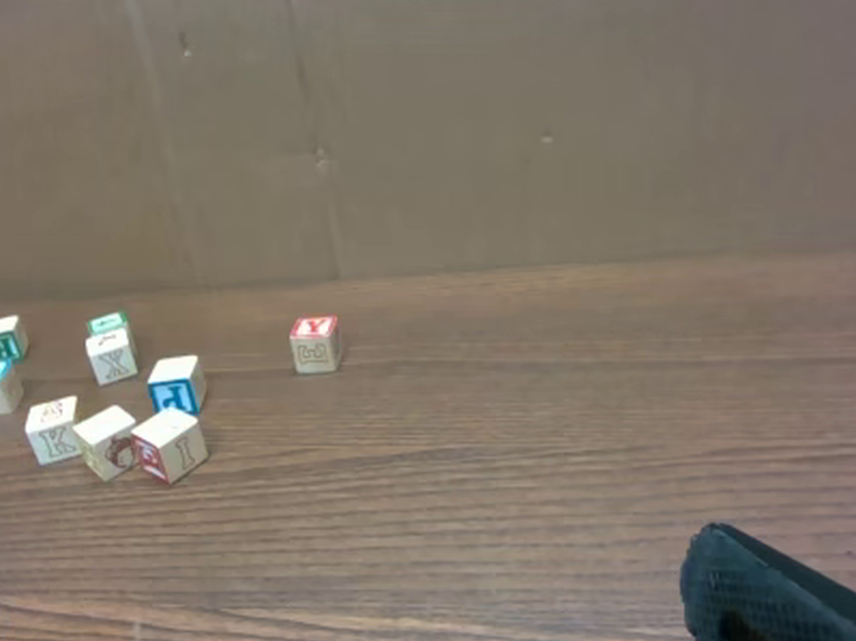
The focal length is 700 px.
Input: Find the true width of the small white letter cube at (x=170, y=440). Use cm. Don't use digits.
Output: Four centimetres
Input: What is the depth value of the small white letter cube at (x=170, y=440), in cm? Don't use digits.
Output: Forty-one centimetres
